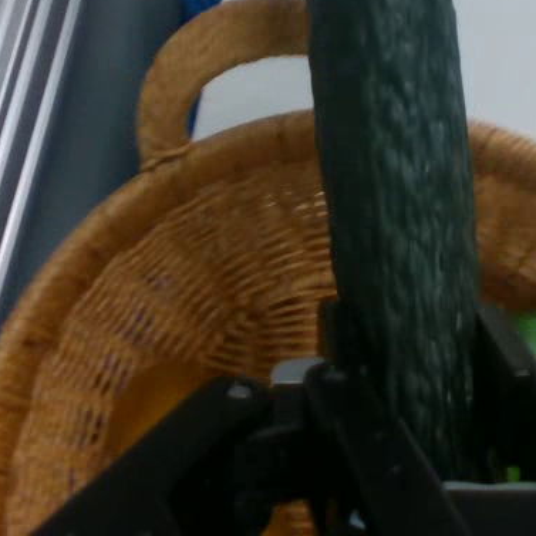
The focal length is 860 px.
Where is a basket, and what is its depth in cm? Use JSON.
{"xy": [194, 276], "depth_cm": 35.6}
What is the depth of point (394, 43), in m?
0.15
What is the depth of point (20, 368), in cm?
31.6
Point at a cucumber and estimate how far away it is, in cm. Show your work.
Pixel: (384, 39)
Endpoints: (322, 172), (469, 158)
Apparent span = sqrt((469 - 322)^2 + (172 - 158)^2) = 148 px
Actual span: about 2.8 cm
Depth = focal length * actual span / apparent span = 860 * 2.8 / 148 = 16.3 cm
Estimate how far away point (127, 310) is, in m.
0.35
